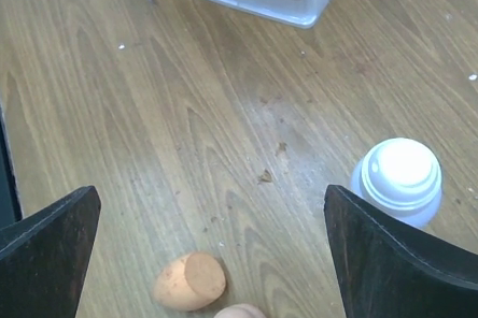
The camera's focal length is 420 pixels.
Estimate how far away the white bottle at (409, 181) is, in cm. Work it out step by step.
Actual span ≈ 3.7 cm
Endpoints: (365, 156), (440, 199)
Span in the image = √((440 − 365)² + (199 − 156)²) = 86 px
Distance from the camera = focal length × actual span ÷ span in the image = 420 × 3.7 ÷ 86 = 18.1 cm
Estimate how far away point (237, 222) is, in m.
0.342
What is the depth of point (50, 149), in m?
0.414
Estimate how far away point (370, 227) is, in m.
0.103
